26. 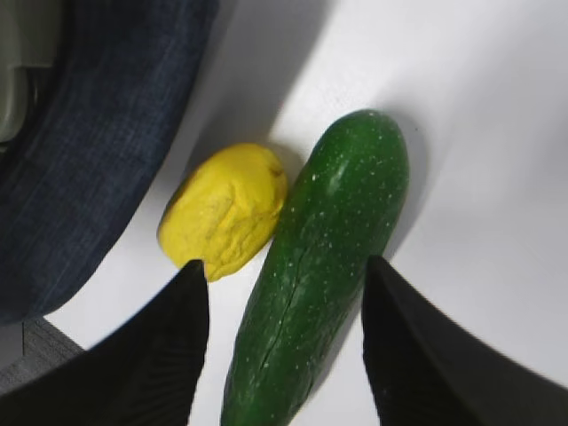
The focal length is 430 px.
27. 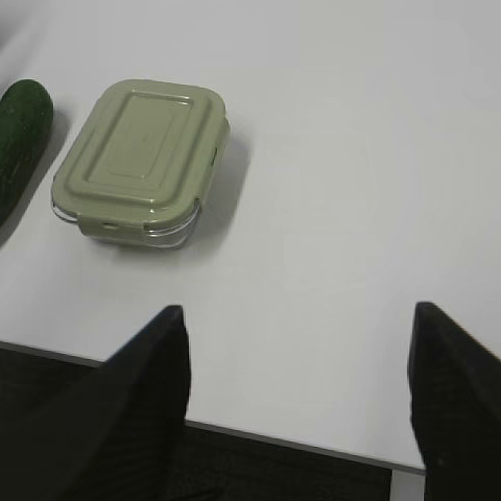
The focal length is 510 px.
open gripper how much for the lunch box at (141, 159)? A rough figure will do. ~107 millimetres
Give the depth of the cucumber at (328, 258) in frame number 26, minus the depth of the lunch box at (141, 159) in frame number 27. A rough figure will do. -194 millimetres
